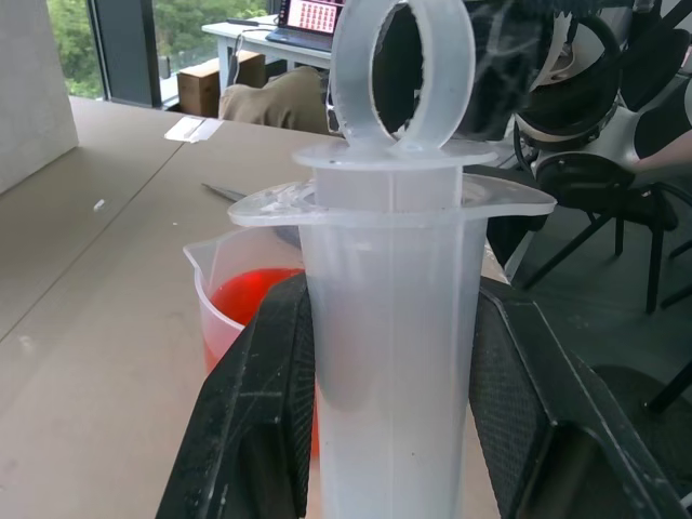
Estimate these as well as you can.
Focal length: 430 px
[request] which one is more distant the spot at (27, 180) or the spot at (68, 446)
A) the spot at (68, 446)
B) the spot at (27, 180)
[reply] B) the spot at (27, 180)
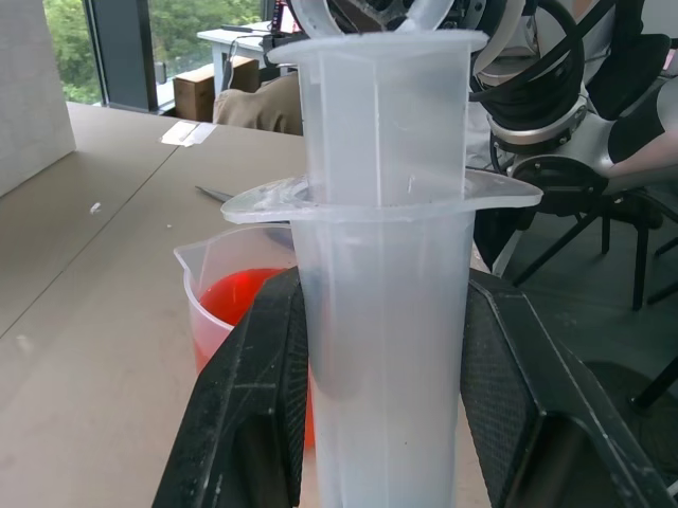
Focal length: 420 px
[request] which one is more distant the syringe at (381, 275) or the spot at (547, 64)
A) the syringe at (381, 275)
B) the spot at (547, 64)
[reply] B) the spot at (547, 64)
